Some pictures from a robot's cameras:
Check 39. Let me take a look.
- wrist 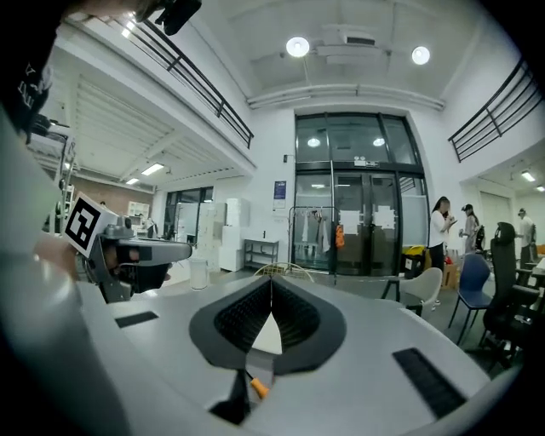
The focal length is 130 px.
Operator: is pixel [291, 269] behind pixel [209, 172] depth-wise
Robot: no
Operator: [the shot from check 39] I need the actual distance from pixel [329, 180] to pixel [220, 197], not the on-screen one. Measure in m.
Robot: 2.94
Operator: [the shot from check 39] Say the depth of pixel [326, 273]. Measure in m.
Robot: 2.71
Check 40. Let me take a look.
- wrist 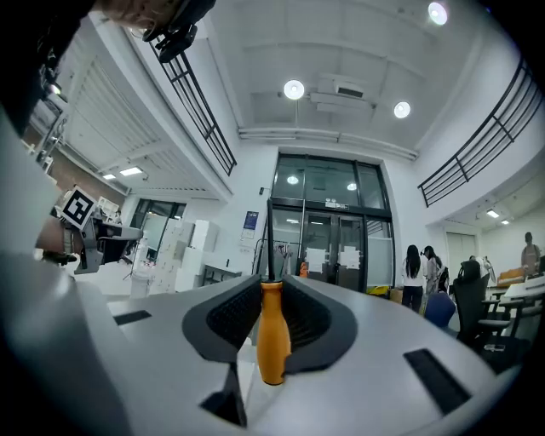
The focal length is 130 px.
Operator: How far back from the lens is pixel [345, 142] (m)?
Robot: 3.36
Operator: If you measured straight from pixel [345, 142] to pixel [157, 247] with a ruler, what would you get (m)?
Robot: 6.74
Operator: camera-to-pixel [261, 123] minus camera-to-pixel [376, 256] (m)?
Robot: 1.51
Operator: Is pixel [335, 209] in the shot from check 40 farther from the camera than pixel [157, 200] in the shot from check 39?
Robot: no
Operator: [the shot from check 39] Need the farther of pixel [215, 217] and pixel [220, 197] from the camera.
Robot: pixel [220, 197]
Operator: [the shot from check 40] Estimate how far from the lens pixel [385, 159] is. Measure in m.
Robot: 3.20
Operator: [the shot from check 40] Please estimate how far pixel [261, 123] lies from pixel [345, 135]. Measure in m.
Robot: 2.93
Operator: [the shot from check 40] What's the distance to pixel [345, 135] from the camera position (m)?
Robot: 3.14
